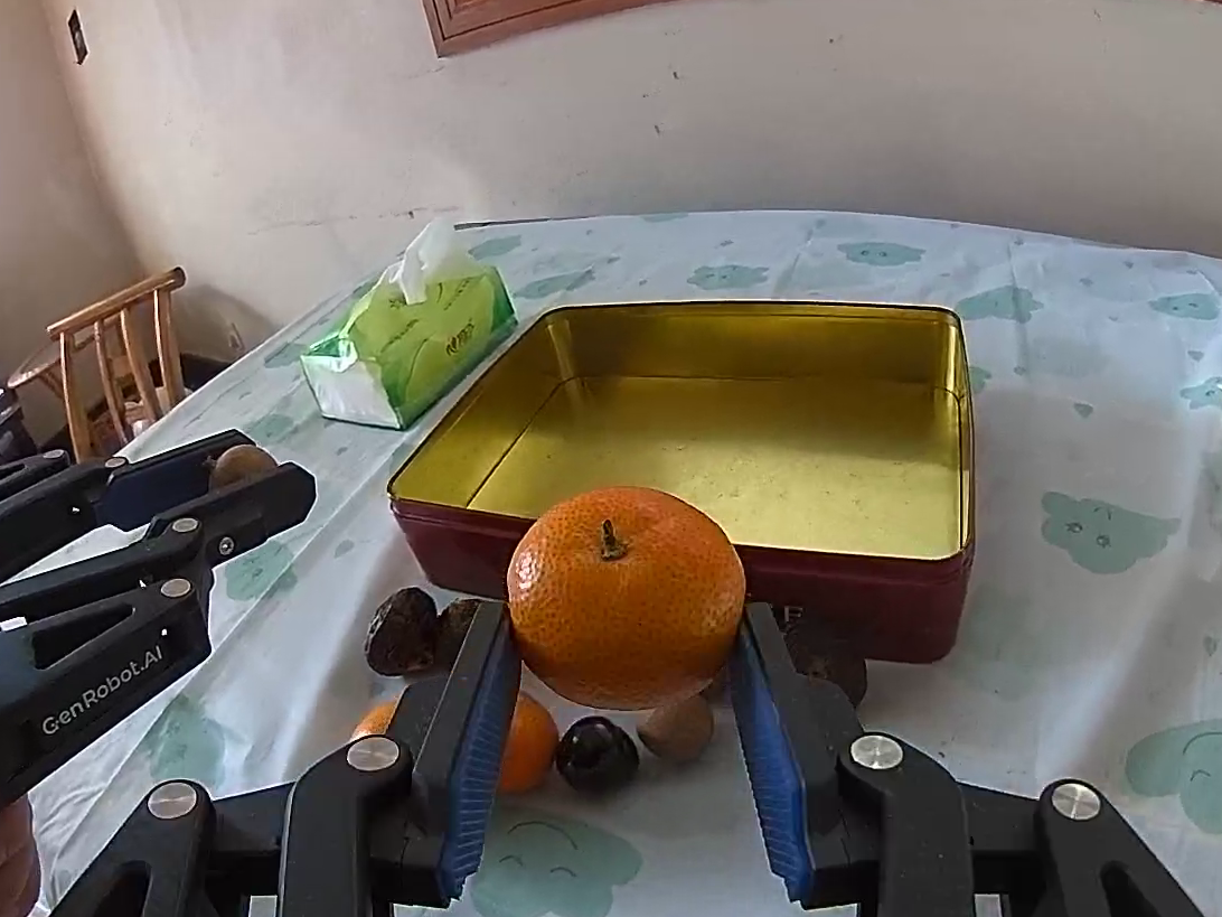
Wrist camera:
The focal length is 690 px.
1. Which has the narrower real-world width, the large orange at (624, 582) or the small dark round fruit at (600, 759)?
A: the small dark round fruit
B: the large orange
A
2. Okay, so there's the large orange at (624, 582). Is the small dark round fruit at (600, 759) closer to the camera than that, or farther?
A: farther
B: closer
A
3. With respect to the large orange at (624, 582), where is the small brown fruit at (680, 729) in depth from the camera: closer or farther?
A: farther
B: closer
A
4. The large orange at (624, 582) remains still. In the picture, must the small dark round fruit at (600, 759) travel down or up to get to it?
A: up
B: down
A
